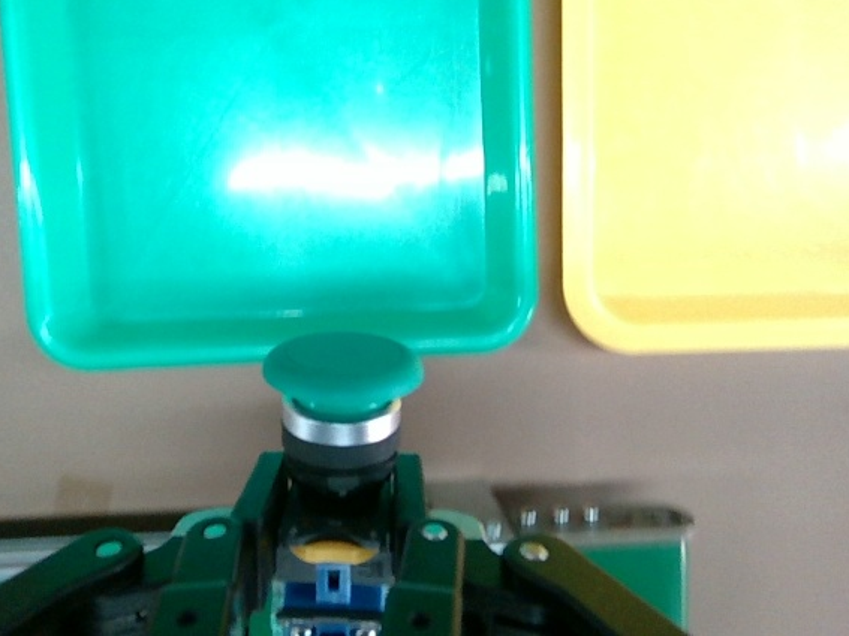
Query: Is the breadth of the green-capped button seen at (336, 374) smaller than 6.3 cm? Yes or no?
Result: yes
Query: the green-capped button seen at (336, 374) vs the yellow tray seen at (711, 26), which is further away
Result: the yellow tray
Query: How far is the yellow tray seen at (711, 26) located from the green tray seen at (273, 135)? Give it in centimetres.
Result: about 23.5 cm
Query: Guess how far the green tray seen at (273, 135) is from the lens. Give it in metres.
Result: about 0.299 m
